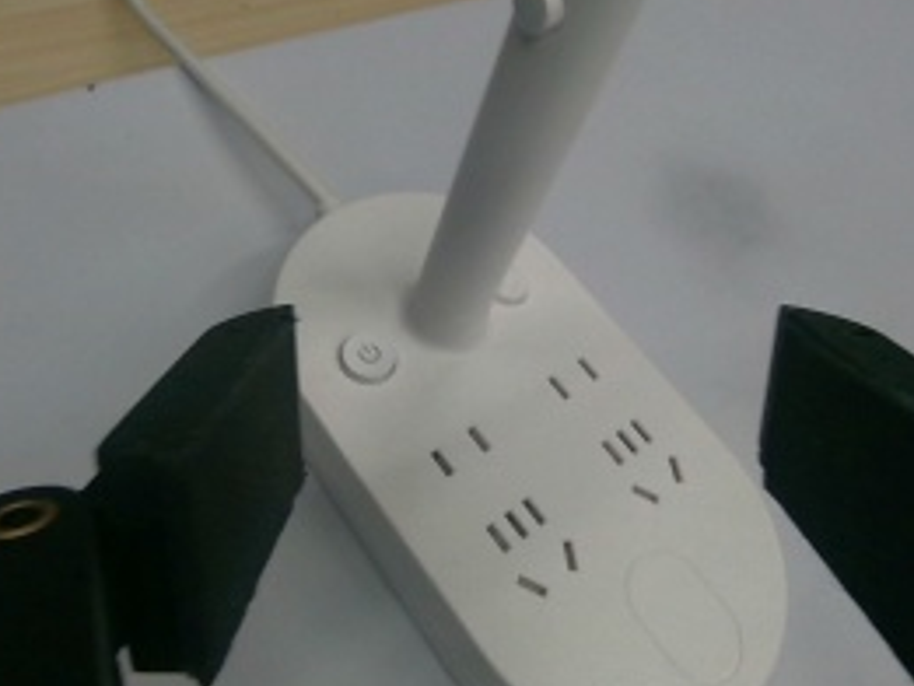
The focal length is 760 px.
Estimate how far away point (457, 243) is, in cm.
18.8
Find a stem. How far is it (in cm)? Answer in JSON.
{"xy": [530, 113], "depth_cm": 15.2}
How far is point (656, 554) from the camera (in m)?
0.20
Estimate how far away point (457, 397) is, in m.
0.21
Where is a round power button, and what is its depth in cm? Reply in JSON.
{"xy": [369, 358], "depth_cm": 21.0}
